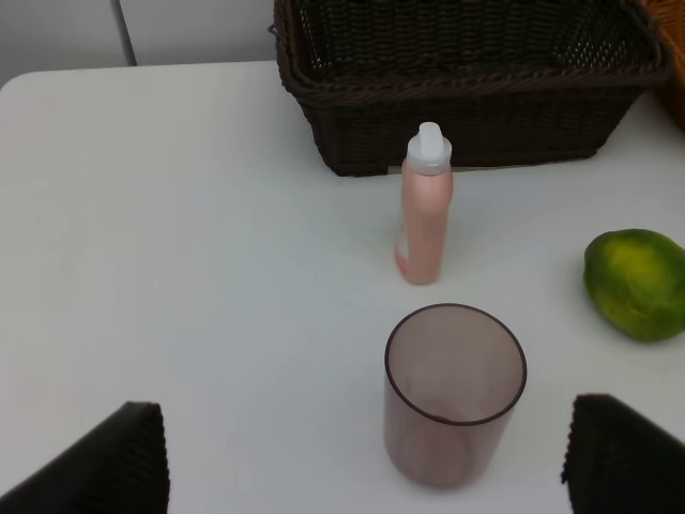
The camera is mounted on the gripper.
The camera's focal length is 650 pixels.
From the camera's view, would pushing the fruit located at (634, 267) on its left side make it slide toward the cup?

no

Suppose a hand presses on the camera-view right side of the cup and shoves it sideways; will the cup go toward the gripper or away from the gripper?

toward the gripper

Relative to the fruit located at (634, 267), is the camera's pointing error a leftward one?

yes

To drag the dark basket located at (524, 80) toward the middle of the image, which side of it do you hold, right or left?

left

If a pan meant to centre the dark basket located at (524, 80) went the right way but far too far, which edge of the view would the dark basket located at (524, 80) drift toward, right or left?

left

